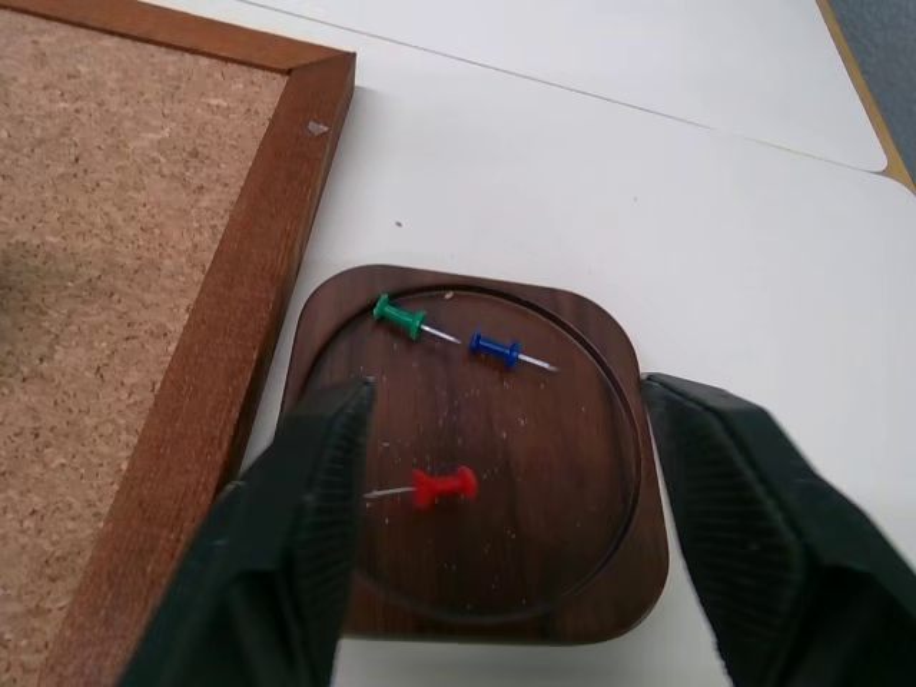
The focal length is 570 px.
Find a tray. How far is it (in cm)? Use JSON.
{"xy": [601, 574], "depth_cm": 12.5}
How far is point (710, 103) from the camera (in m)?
0.259
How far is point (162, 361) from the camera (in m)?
0.125
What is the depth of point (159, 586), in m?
0.101
